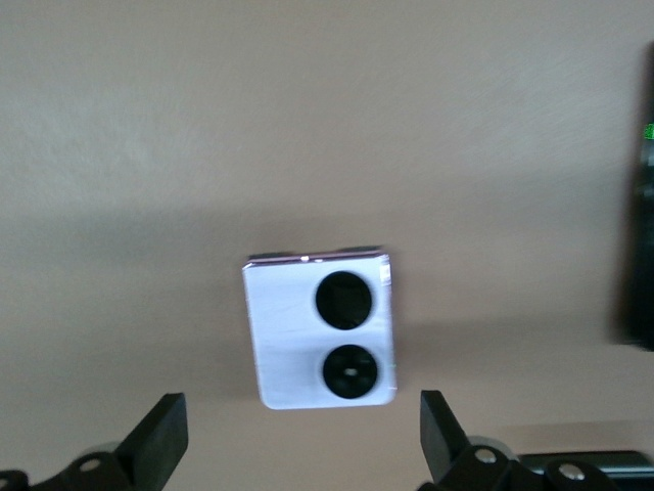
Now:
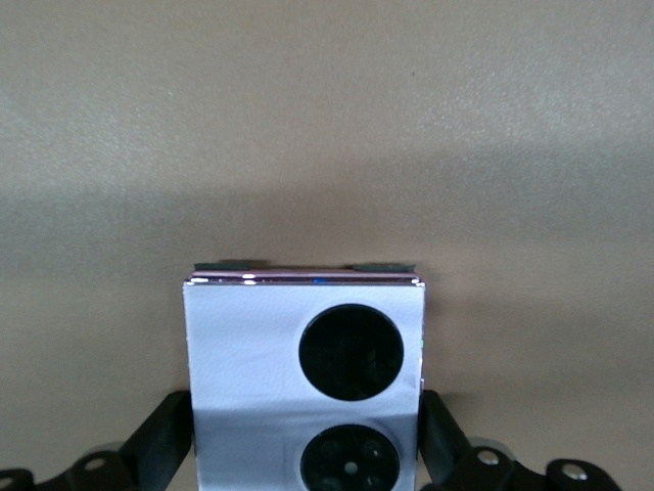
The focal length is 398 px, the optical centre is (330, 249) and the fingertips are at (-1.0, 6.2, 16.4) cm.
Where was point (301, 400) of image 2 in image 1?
[317, 332]
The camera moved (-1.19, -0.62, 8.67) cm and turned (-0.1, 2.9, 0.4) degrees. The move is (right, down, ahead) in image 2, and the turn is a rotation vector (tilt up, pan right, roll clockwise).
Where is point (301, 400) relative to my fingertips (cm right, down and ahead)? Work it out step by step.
In image 1: (317, 332)
Lens distortion: small
With the camera's turn undone = (317, 332) rotated by (0.1, -2.9, -0.4) degrees = (297, 332)
Parallax in y = 332 - 400 = -68 px
Pixels from centre = 332 - 249 = 83 px
Depth = (focal length × move down - pixels from centre × move ahead) / parallax = (398 × (-0.62) - 83 × 8.67) / (-68) = (-246.76 - 719.61) / (-68) = -966.37 / (-68) = 14.2 cm
Right of the camera = (x - centre x) × depth / focal length = (301 - 330) × 14.2 / 398 = -1.0 cm
Down from the camera = (y - centre y) × depth / focal length = (400 - 249) × 14.2 / 398 = 5.4 cm
From the fingertips = (right, down, depth) - fingertips = (-1.0, 5.4, 14.2) - (-1.0, 6.2, 16.4) = (0.0, -0.8, -2.2) cm
If I closed now, would that point be between the fingertips? maybe
